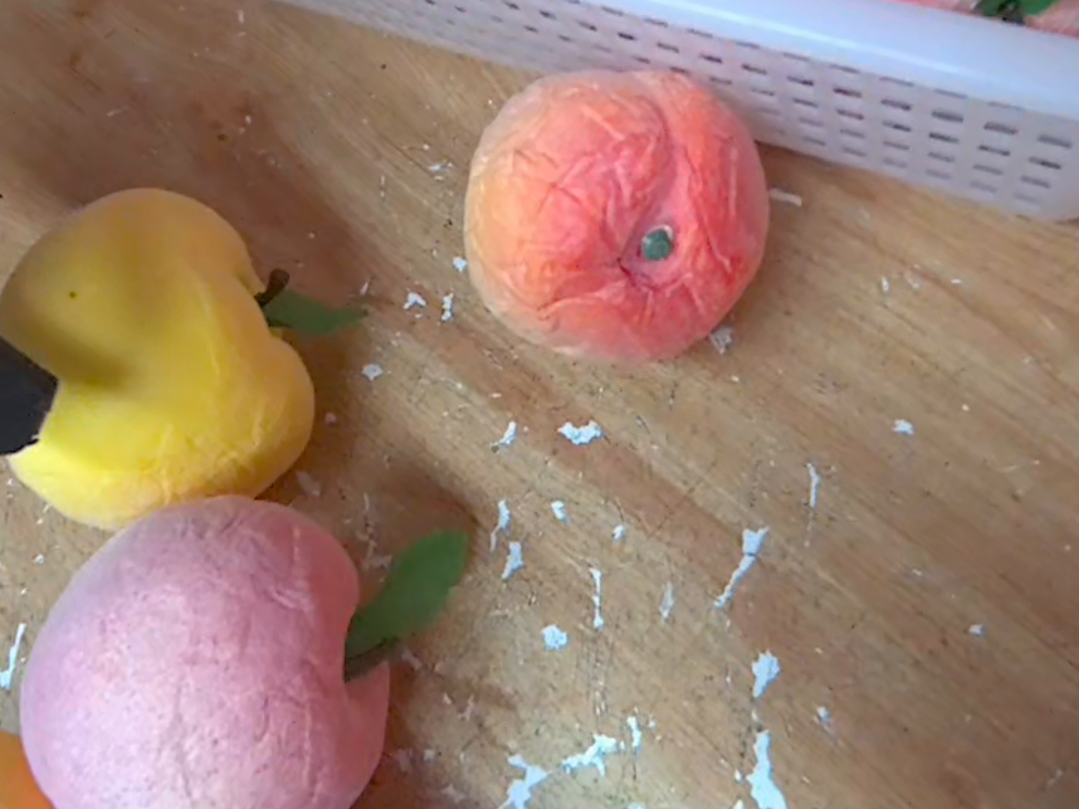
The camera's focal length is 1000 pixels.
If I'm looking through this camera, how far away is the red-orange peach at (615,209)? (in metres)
about 0.220 m

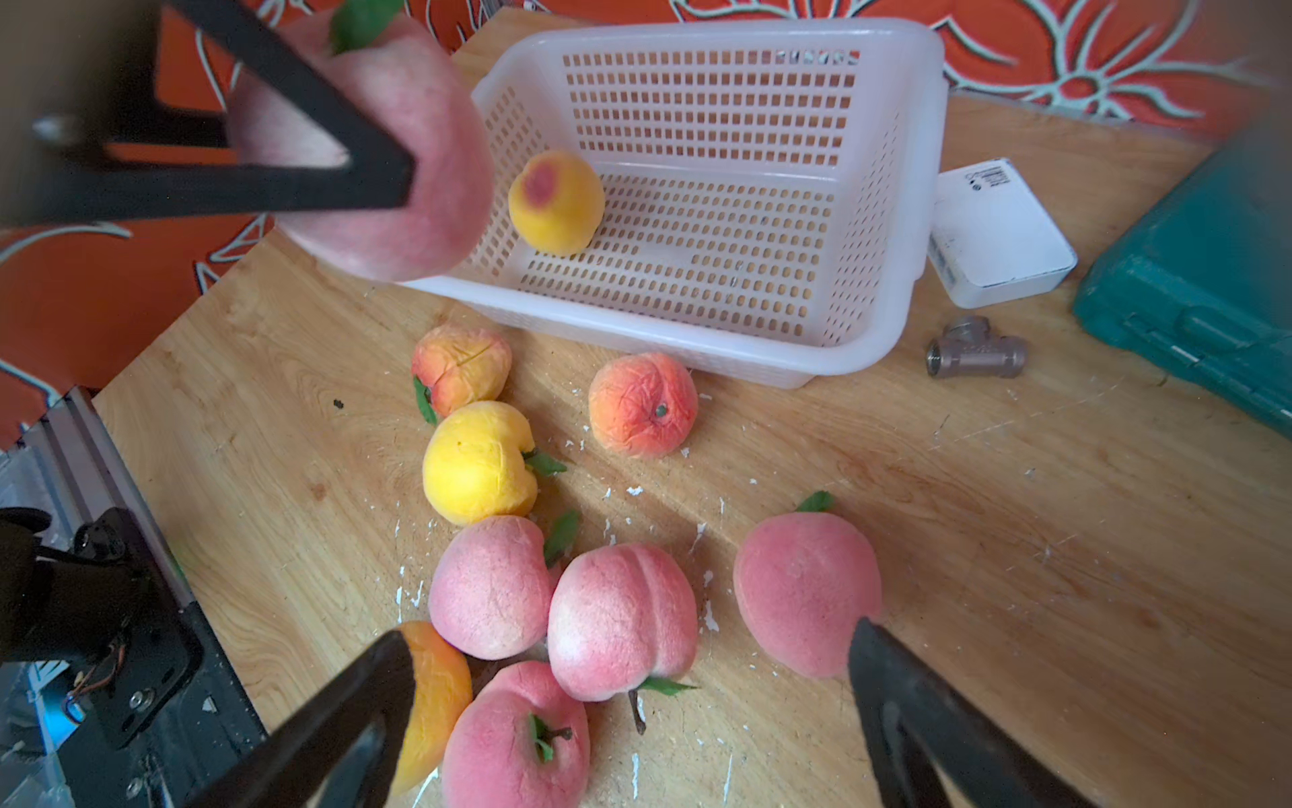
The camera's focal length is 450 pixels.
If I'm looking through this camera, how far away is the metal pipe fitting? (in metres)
about 0.288 m

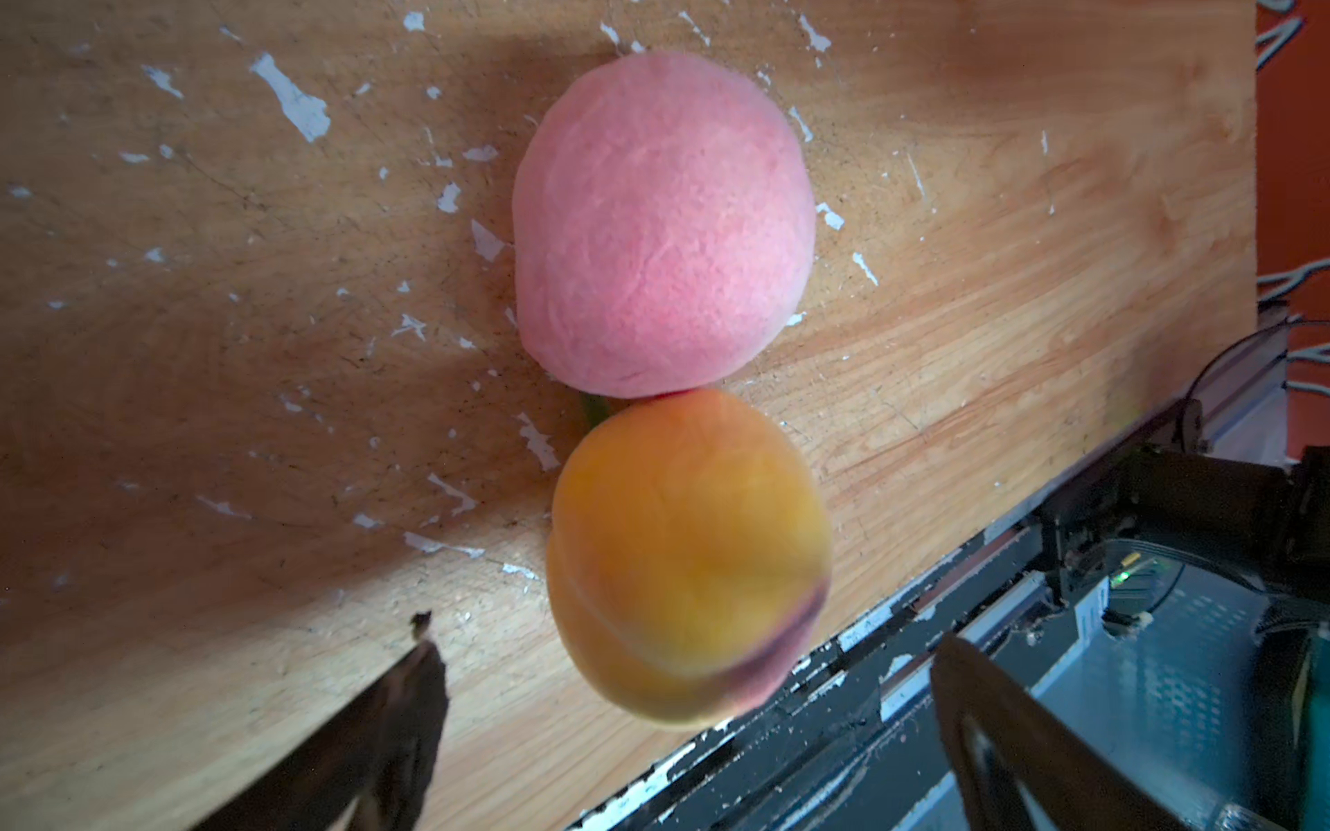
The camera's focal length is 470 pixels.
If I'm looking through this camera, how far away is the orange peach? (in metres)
about 0.097 m

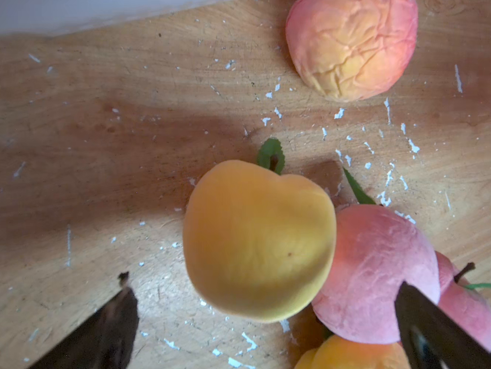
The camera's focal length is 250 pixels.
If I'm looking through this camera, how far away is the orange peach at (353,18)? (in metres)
about 0.124 m

